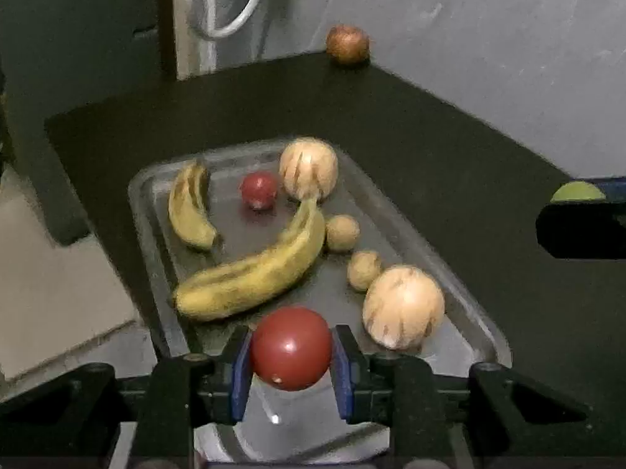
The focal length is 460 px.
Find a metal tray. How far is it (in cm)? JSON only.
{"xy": [285, 425], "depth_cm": 24.8}
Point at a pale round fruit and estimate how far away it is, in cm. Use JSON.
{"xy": [405, 304], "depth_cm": 26.9}
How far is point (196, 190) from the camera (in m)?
0.36
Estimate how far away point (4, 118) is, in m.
1.13
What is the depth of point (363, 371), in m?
0.11
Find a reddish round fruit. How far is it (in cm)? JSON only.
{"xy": [291, 340], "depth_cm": 14.3}
